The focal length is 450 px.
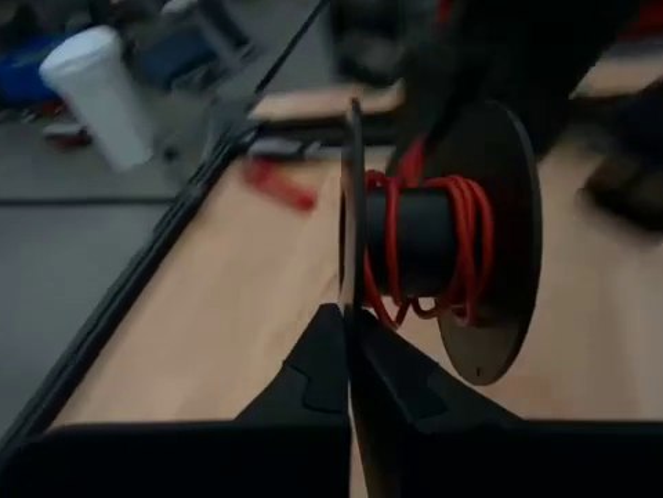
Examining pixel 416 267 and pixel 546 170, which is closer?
pixel 416 267

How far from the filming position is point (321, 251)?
1.602ft

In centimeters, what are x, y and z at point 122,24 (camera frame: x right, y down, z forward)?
(-166.8, -178.7, 347.0)

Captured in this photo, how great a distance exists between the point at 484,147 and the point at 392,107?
54.9cm

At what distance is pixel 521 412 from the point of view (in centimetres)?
32.4

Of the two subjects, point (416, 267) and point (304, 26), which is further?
point (304, 26)

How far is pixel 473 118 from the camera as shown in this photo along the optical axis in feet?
0.424

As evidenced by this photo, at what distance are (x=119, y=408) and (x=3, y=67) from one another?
309.0 centimetres

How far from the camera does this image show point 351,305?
97mm

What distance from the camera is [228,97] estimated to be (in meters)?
2.359

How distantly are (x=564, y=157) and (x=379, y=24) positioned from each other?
36.8 centimetres

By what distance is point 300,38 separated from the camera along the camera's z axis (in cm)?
320.4

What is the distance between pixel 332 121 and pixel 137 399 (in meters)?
0.439

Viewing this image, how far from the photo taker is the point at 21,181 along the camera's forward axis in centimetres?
267.6

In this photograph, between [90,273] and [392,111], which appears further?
[90,273]

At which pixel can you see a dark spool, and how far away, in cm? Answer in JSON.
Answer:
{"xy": [439, 237], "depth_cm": 11.7}

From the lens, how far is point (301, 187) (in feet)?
1.893

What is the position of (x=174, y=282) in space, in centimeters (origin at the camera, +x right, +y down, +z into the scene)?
(-18.1, 3.9, 50.5)
